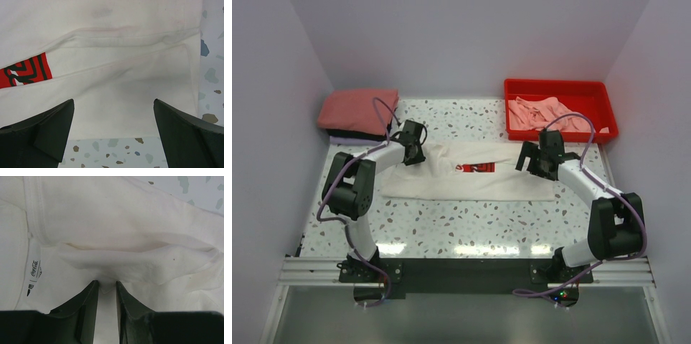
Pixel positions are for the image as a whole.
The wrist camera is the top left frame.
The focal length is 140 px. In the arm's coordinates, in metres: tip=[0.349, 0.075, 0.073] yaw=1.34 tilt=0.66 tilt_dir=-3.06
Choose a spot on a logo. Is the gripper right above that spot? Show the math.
Logo: at (24, 71)
Going straight down, the gripper lands at: (123, 88)
Offset right in the picture ≈ -0.173 m
Offset up in the picture ≈ 0.021 m
Picture right, in the arm's axes = (cos(yaw), sin(yaw)) = (cos(1.34), sin(1.34)) = (0.229, 0.973)
Picture up, in the arm's axes = (-sin(yaw), cos(yaw)) = (-0.973, 0.229)
Move = offset right × picture right + offset up × picture up = -0.173 × (0.229, 0.973) + 0.021 × (-0.973, 0.229) = (-0.060, -0.164) m
Goal = tip + move = (0.349, 0.075) + (-0.060, -0.164) = (0.289, -0.089) m
Distance to move = √((-0.060)² + (-0.164)²) = 0.175 m
Lined up (within 0.02 m)? 0.175 ≥ 0.02, so no
